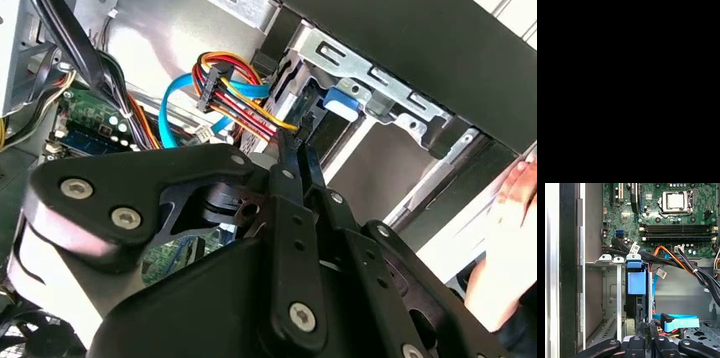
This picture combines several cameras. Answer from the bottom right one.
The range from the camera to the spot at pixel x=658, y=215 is 30.9 cm.
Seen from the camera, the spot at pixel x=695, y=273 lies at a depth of 24.6 cm.
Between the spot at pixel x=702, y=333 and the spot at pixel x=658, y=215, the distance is 25.5 cm.
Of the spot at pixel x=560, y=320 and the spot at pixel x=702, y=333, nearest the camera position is the spot at pixel x=560, y=320.
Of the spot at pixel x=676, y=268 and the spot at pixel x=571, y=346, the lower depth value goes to the spot at pixel x=571, y=346.
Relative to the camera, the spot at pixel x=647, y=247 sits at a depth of 30.9 cm.
